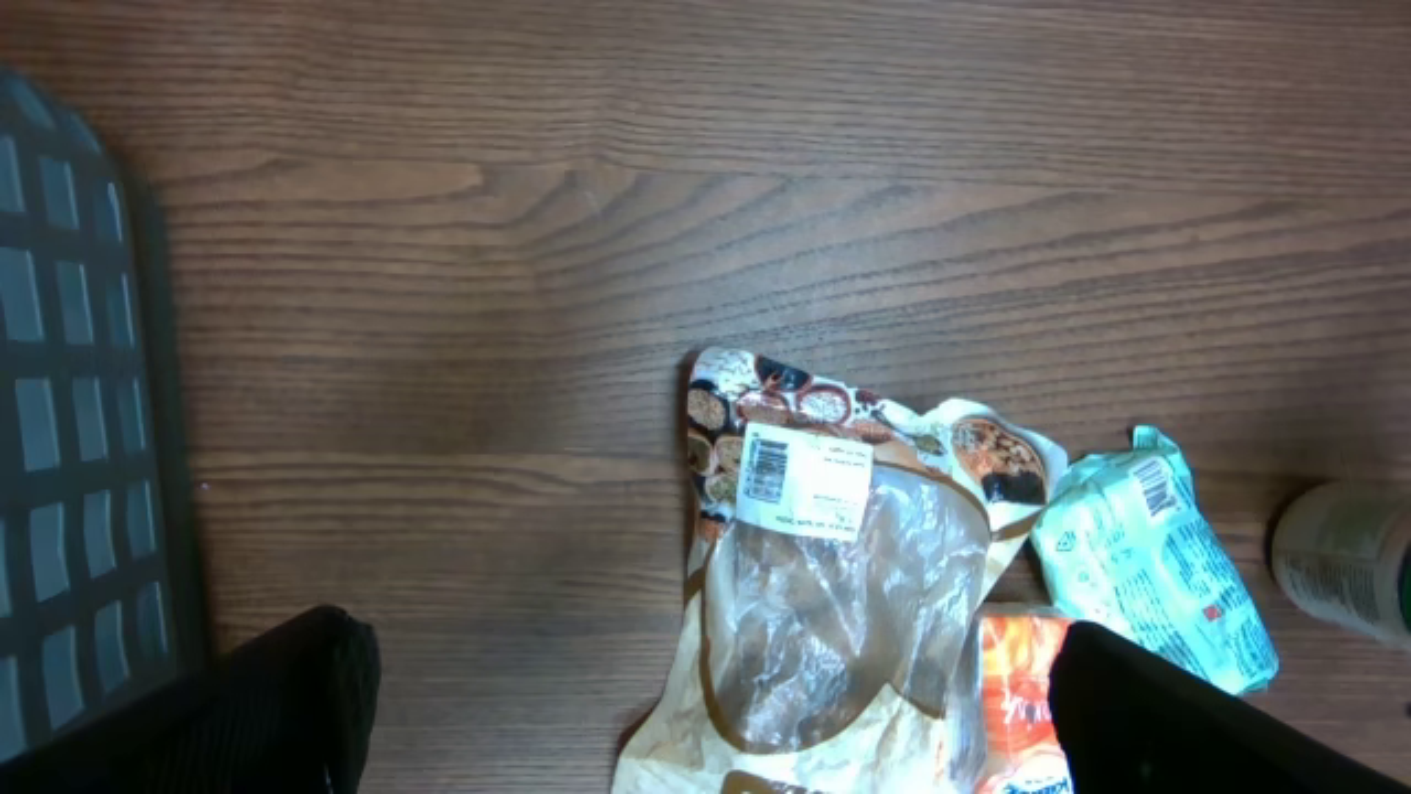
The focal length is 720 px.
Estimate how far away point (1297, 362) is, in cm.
33.8
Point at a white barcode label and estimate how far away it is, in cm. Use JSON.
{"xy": [799, 479], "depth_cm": 27.0}
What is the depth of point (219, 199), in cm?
29.0
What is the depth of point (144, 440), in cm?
25.3
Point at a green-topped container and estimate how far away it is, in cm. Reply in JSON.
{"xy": [1343, 561], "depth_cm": 29.9}
